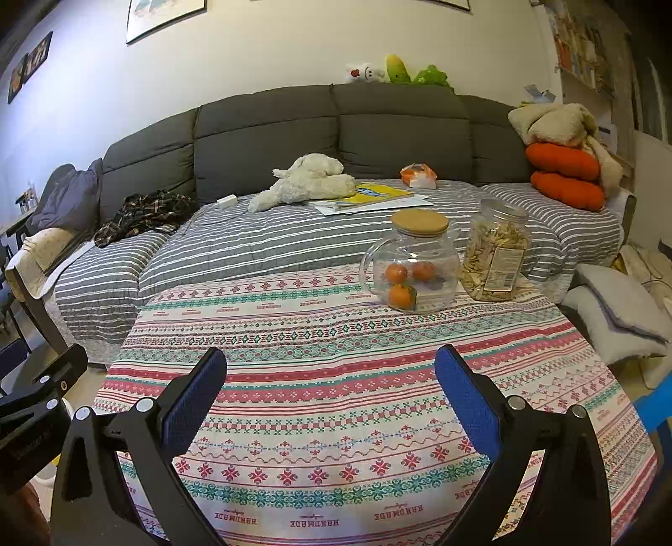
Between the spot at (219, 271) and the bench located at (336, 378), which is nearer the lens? the bench located at (336, 378)
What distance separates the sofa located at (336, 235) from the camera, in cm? 50.4 cm
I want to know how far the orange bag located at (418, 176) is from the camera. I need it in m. 0.773 m
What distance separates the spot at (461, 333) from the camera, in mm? 321 mm
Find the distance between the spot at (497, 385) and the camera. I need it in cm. 23.9 cm
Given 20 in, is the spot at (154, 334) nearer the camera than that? yes
